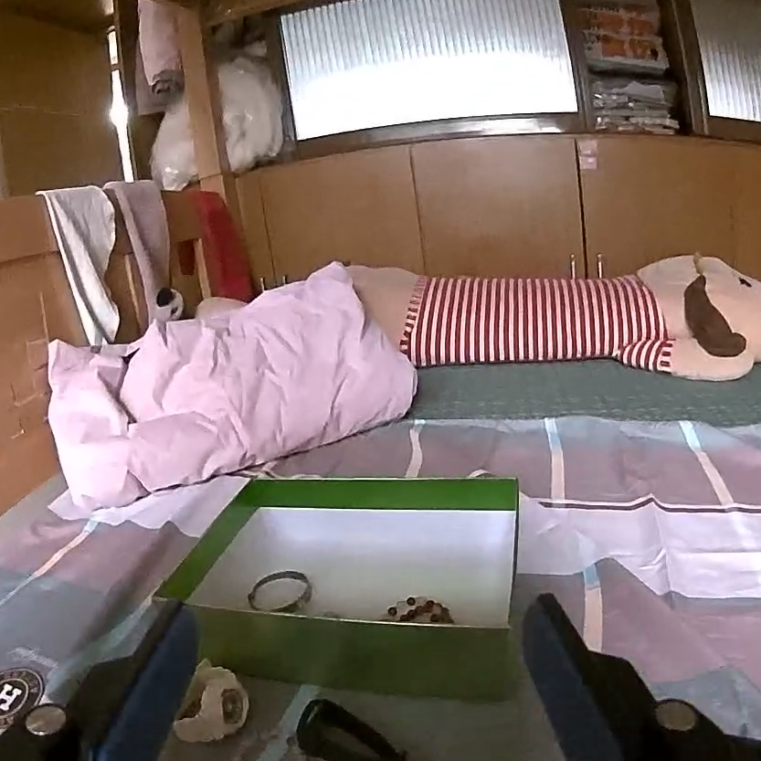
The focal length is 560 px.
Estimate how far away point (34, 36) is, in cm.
161.5
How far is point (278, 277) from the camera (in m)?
1.35
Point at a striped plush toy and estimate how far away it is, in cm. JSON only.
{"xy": [684, 317], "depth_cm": 89.3}
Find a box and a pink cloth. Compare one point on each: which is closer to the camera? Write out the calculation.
Box: pixel (375, 544), depth ~ 55.6 cm
Pink cloth: pixel (283, 375), depth ~ 78.0 cm
Comparison: 55.6 < 78.0
Closer: box
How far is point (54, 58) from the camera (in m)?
1.77
